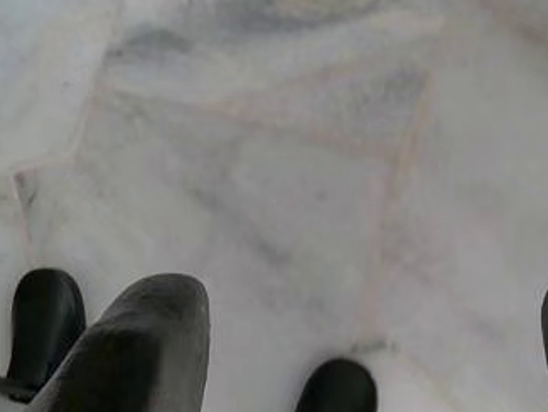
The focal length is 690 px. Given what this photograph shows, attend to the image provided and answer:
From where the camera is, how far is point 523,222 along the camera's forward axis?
25.13 inches

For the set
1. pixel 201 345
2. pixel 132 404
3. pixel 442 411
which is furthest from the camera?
pixel 442 411

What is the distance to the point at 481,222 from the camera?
0.64 metres

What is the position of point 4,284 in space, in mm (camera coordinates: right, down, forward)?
(-270, 78, 676)

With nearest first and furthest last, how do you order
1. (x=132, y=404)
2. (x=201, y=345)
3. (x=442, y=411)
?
(x=132, y=404)
(x=201, y=345)
(x=442, y=411)

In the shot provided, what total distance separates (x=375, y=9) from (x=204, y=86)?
0.601ft

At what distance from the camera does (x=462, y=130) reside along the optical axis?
654 millimetres

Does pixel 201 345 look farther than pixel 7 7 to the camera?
No

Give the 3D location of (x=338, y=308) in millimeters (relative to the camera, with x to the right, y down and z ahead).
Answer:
(59, 97, 641)

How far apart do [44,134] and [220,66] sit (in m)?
0.19

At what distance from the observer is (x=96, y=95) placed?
2.289 feet

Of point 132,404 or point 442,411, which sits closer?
point 132,404

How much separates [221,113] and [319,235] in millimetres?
154

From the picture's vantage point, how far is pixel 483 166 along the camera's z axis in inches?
25.52

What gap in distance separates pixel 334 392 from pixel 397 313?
9.9 cm

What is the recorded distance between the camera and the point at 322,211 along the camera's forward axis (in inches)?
25.83

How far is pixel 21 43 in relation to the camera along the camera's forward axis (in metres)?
0.72

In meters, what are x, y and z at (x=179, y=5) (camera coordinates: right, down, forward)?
(-0.096, -0.201, 0.702)

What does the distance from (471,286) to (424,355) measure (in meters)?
0.08

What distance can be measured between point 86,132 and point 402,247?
0.33m

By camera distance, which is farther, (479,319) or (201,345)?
(479,319)

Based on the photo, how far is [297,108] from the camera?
67.3 centimetres

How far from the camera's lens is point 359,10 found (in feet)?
2.23
